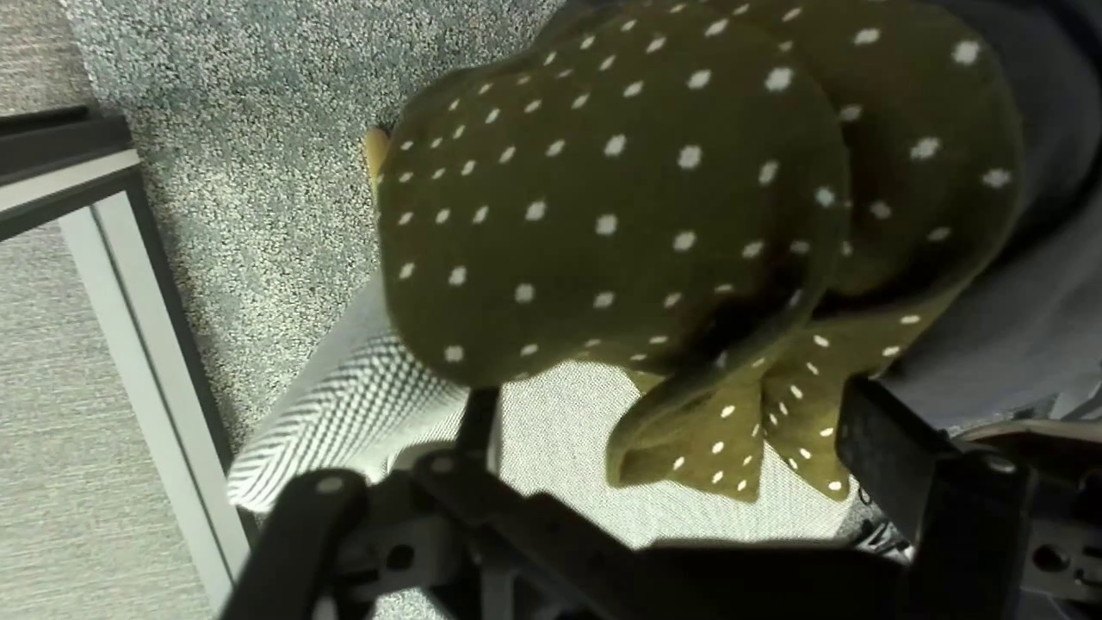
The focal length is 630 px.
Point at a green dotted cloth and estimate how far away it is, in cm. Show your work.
Pixel: (698, 196)
Opposite edges: (381, 250), (997, 250)
Size in pixels = 997 − 381 = 616 px
Actual size ≈ 12.4 cm
Depth = focal length × actual size ÷ size in pixels = 630 × 12.4 ÷ 616 = 12.7 cm
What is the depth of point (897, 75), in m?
0.111
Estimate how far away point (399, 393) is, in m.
0.149
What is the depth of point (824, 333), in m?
0.145
